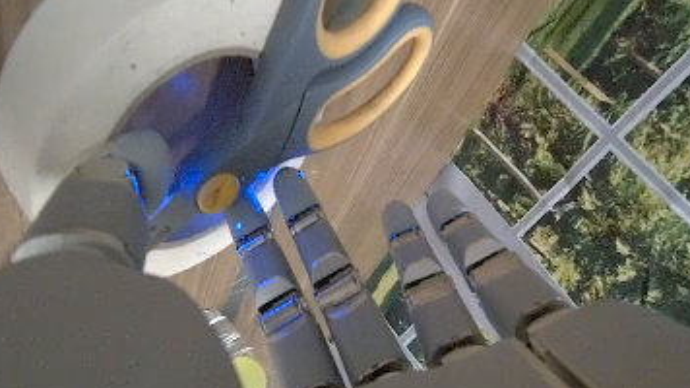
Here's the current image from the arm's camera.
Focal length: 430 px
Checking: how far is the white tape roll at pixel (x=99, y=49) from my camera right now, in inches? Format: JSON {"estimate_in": 4.3}
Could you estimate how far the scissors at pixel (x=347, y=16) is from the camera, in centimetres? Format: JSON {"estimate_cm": 15.9}
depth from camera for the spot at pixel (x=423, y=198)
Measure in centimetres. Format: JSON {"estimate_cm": 50.8}
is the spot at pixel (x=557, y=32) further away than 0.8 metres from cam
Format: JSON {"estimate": false}
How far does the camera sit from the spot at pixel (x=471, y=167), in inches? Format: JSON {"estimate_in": 18.4}
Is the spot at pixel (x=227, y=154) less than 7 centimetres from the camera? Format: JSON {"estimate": false}
